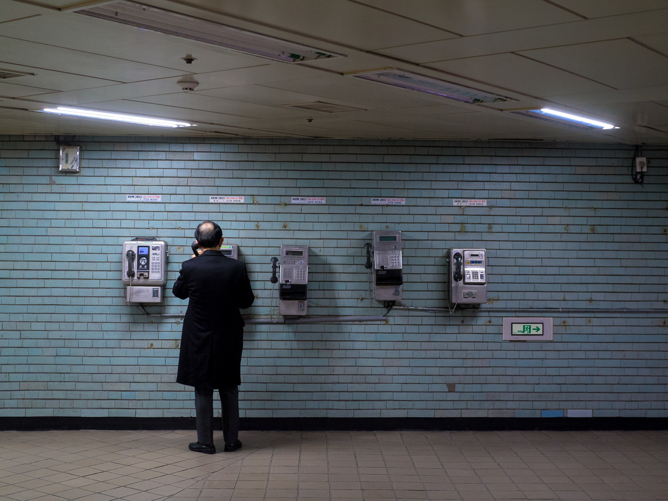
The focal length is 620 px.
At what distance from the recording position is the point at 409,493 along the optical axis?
4.93m

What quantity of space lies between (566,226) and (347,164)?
103 inches

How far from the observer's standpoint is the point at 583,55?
3727 millimetres

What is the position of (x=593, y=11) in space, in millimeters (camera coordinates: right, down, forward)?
(1258, -1158, 2982)

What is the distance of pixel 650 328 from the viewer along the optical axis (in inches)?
280

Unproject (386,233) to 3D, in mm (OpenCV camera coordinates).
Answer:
(573, -182, 6730)

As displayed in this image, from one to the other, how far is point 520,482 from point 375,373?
82.3 inches

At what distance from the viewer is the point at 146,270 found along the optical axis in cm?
666

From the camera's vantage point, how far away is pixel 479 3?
2.90 m

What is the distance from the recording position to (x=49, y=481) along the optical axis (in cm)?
510

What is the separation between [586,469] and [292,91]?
13.9 ft

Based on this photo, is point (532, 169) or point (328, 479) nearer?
point (328, 479)

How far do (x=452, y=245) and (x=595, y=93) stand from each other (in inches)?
104

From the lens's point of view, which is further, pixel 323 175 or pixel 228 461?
pixel 323 175

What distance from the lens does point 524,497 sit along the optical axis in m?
4.89

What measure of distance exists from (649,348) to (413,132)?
3.70 metres

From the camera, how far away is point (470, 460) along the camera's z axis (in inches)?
230

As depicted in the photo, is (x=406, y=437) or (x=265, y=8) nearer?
(x=265, y=8)

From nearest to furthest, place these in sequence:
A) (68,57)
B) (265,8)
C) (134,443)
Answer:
(265,8), (68,57), (134,443)

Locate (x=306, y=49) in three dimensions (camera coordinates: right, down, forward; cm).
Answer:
(-16, -121, 369)

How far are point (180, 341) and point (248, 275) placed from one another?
102 centimetres

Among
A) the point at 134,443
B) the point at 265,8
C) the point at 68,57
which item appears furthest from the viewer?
the point at 134,443

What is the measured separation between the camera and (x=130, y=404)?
6785 millimetres
